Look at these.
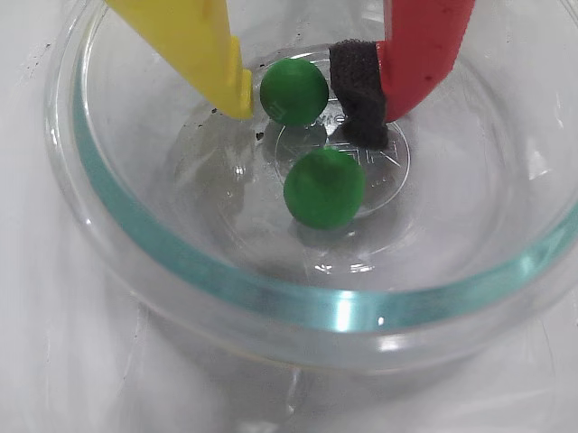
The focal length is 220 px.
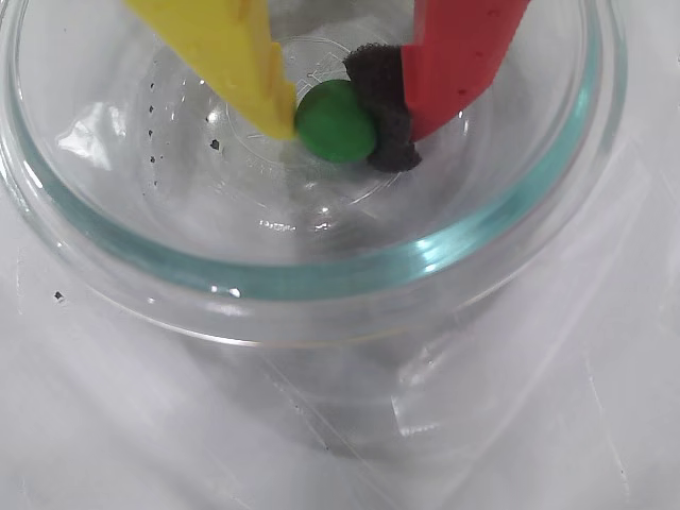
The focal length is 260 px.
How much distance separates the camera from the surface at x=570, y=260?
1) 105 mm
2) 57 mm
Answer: 1
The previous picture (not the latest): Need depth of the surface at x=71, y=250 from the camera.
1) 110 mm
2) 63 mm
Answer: 1
